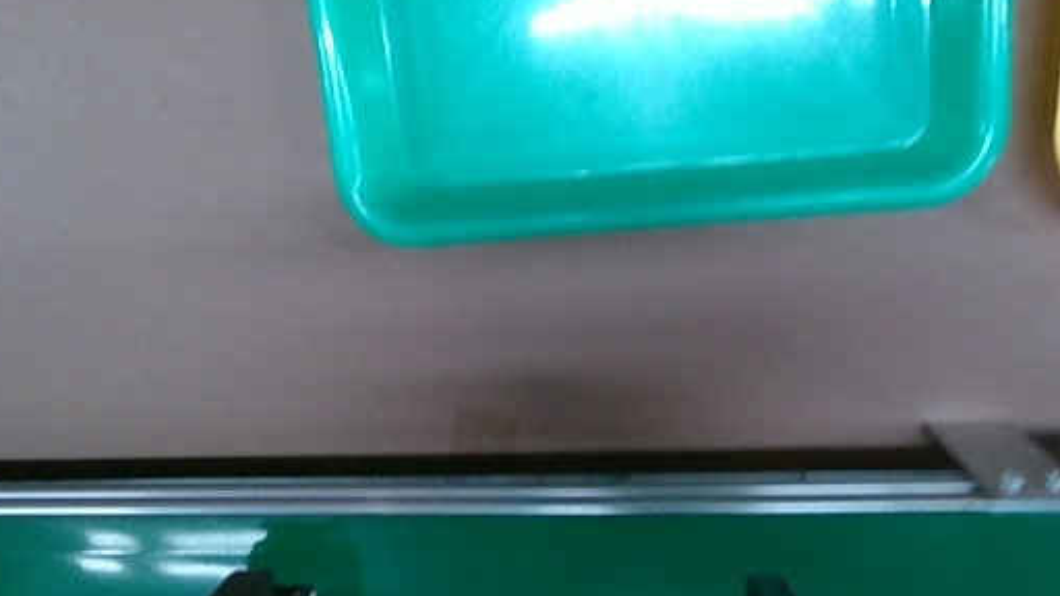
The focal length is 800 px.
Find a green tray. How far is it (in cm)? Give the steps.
Position in the image: (617, 17)
Endpoints: (313, 24), (1007, 24)
Span in pixels = 1007 - 313 = 694 px
Actual span ≈ 24.9 cm
Depth = focal length · actual span / span in pixels = 800 · 24.9 / 694 = 28.7 cm
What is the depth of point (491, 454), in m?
0.362
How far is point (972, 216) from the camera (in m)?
0.312
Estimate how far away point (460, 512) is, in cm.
29.3
